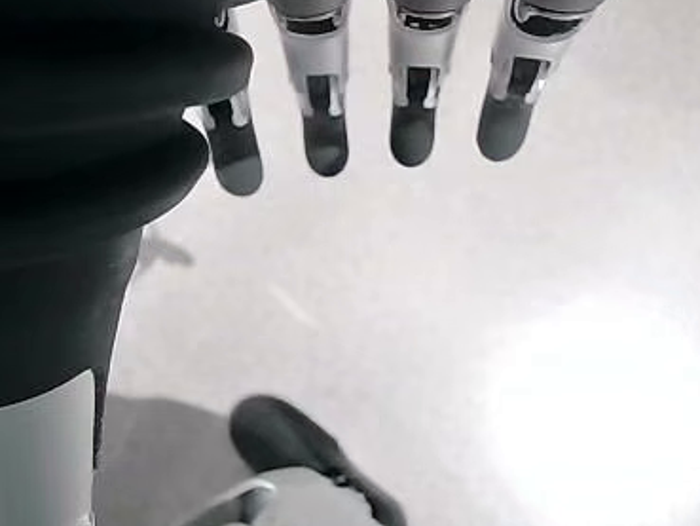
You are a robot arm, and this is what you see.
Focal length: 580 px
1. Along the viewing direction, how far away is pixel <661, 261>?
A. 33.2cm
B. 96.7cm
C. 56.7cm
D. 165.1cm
C.
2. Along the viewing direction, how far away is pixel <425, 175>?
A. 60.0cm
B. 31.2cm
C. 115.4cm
A.
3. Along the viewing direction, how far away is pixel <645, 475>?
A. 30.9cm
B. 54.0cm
B.
